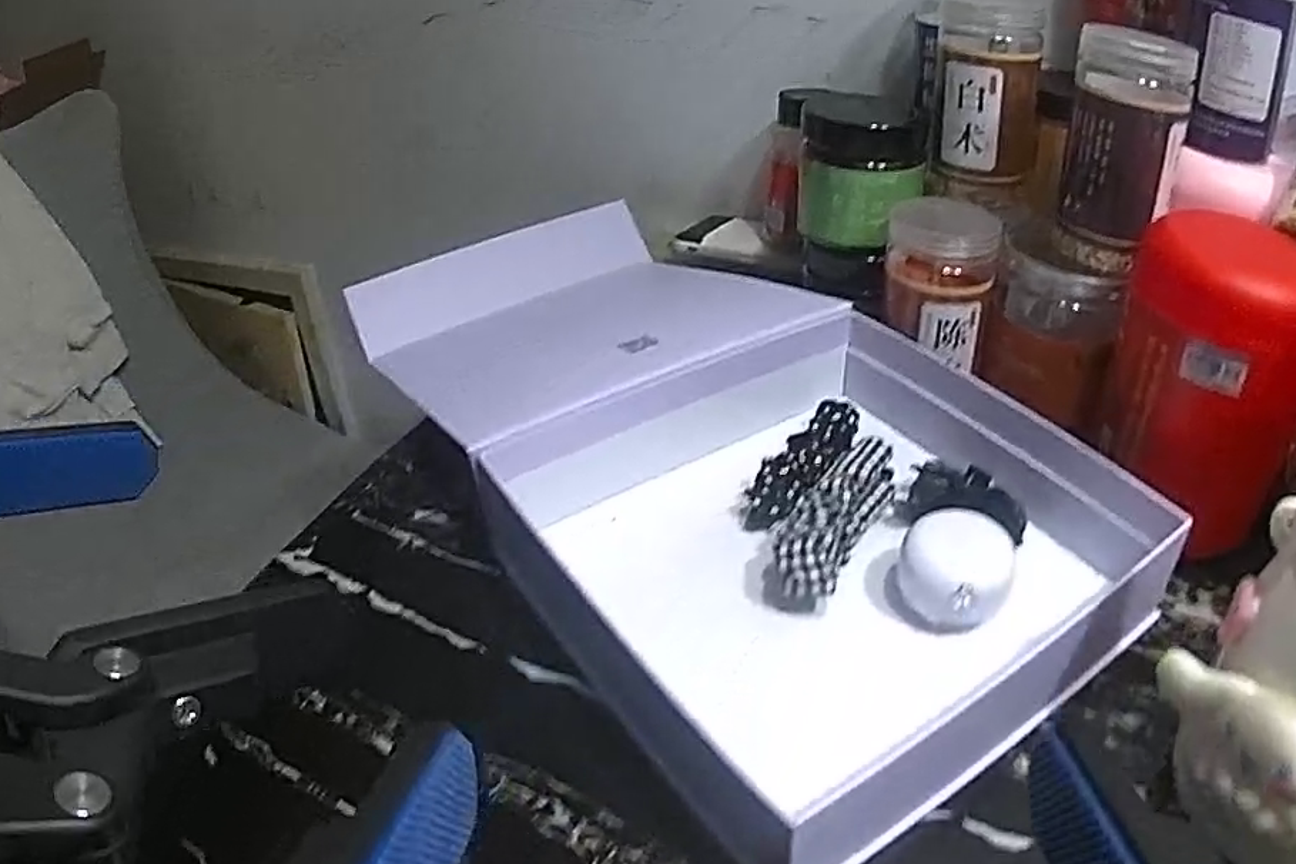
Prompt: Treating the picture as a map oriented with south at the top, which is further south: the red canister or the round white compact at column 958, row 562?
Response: the red canister

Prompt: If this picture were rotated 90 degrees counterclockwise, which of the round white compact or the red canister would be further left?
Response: the red canister

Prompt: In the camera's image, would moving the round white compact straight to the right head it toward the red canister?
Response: yes

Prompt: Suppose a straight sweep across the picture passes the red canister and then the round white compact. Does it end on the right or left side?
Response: left

